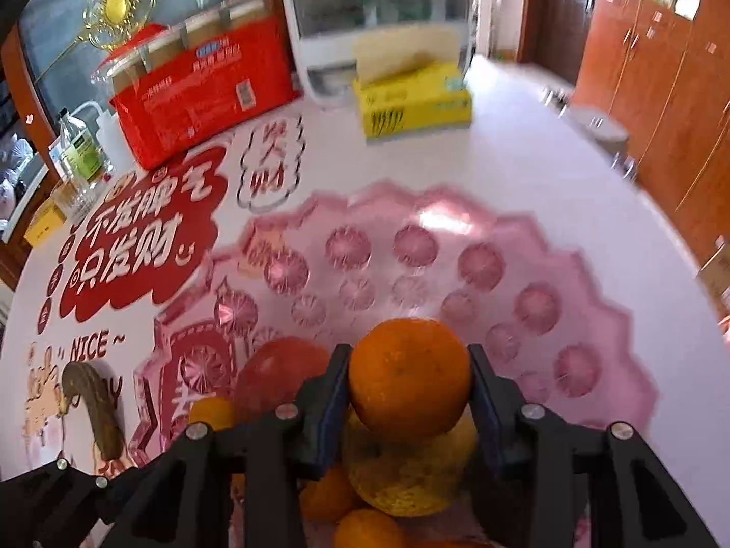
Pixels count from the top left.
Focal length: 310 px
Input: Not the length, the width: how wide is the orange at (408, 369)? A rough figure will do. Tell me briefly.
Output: 0.04 m or so.
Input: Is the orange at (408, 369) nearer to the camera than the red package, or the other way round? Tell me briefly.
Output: The orange, I think.
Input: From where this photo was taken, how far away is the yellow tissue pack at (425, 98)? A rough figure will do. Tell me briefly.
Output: It's about 0.31 m away.
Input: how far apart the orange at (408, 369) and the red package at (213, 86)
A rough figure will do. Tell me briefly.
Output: ~0.47 m
